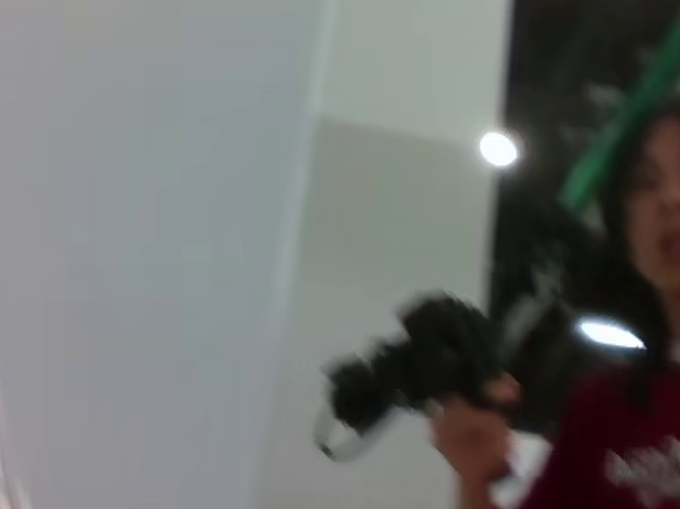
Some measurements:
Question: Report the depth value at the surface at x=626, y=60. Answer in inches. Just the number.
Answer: 143

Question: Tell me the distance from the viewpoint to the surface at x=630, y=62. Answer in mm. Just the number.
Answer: 3643

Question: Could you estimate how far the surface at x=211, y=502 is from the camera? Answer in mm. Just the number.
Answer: 771

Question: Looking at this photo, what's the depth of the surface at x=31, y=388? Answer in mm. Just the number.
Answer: 772

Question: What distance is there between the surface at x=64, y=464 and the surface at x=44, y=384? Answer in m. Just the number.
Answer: 0.06

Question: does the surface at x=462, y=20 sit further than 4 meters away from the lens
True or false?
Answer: False

